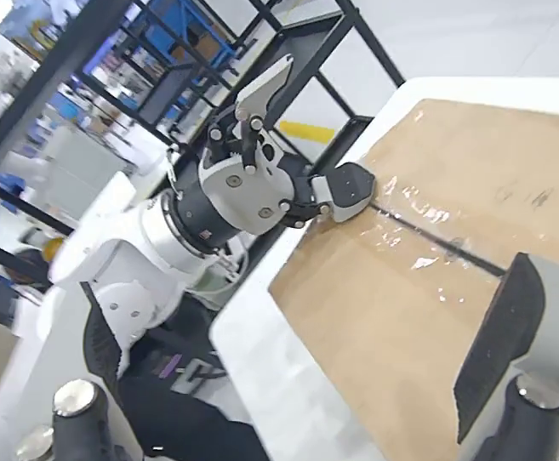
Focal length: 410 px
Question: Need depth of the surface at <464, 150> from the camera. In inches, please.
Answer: 11.9 in.

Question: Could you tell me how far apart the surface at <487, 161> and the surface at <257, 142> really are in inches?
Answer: 6.6 in.

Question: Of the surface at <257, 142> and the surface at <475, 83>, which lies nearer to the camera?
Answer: The surface at <257, 142>.

